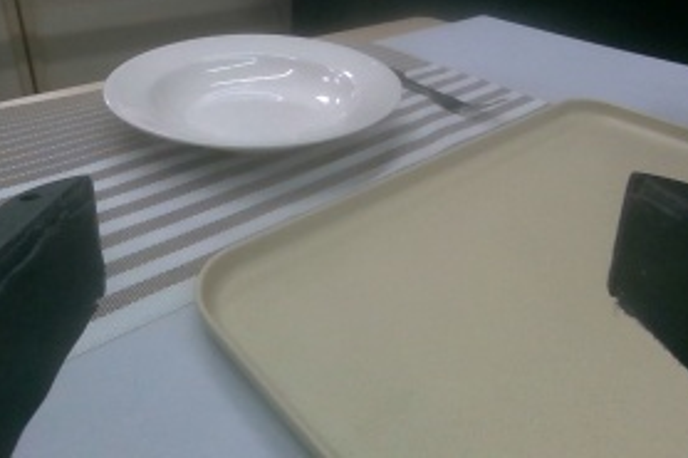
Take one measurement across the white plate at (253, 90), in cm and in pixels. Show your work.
Actual span ≈ 20.8 cm
Edges: (102, 92), (402, 92)
Span in the image = 402 − 102 = 300 px
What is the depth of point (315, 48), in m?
0.47
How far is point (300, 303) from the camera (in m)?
0.24
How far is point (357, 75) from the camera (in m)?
0.43
